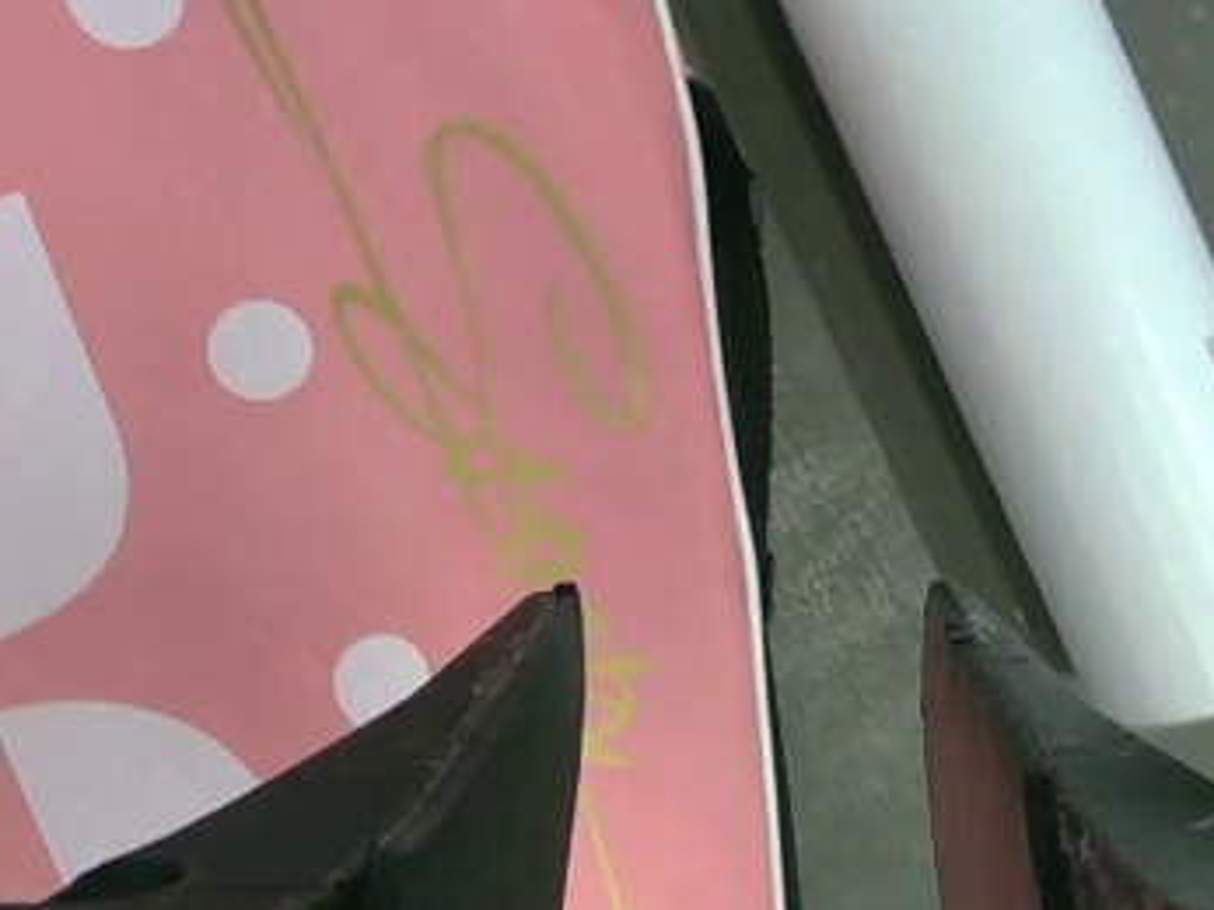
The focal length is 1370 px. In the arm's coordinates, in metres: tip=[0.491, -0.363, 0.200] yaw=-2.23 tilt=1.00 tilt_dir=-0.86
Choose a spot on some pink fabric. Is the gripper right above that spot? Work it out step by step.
Pink fabric: at (8, 701)
Where the gripper would land: (565, 607)
Gap right in the picture: about -0.102 m
Gap up in the picture: about -0.017 m
Picture right, in the arm's axes = (cos(yaw), sin(yaw)) = (cos(-2.23), sin(-2.23)) = (-0.612, -0.790)
Picture up, in the arm's axes = (-sin(yaw), cos(yaw)) = (0.790, -0.612)
Move = gap right * picture right + gap up * picture up = -0.102 * (-0.612, -0.790) + (-0.017) * (0.790, -0.612) = (0.049, 0.091) m
New position = tip + move = (0.491, -0.363) + (0.049, 0.091) = (0.540, -0.272) m
Length of the move = sqrt(0.049^2 + 0.091^2) = 0.103 m
Lined up (within 0.02 m)? 0.103 >= 0.02, so no
